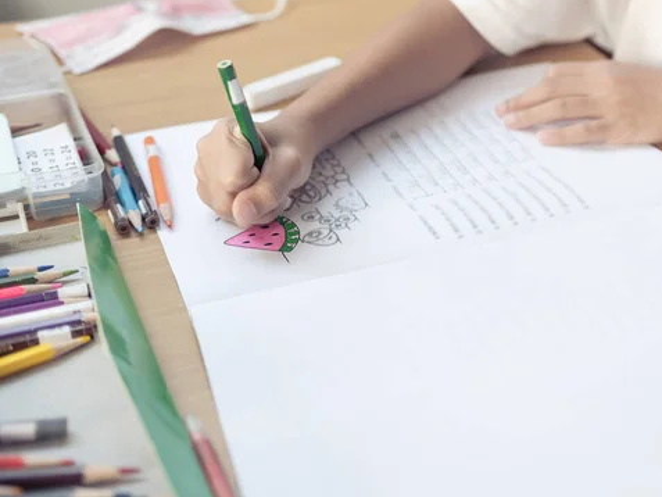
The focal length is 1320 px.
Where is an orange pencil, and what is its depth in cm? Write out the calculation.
Position in the image: (158, 181)
Endpoints: (147, 136), (170, 226)
Apparent size = √((170 − 147)² + (226 − 136)²) = 93 px
Actual size ≈ 5.0 cm
Distance from the camera = focal length × actual size ÷ apparent size = 1320 × 5.0 ÷ 93 = 71.0 cm
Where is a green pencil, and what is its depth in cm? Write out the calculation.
Position in the image: (242, 110)
Endpoints: (222, 61), (262, 165)
Apparent size = √((262 − 222)² + (165 − 61)²) = 111 px
Actual size ≈ 5.5 cm
Distance from the camera = focal length × actual size ÷ apparent size = 1320 × 5.5 ÷ 111 = 65.4 cm
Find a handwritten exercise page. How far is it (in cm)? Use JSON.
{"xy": [407, 190], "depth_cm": 71.2}
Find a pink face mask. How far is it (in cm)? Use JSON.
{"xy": [142, 21], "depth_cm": 87.6}
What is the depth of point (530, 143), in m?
0.76
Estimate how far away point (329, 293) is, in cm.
62.9
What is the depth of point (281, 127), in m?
0.73
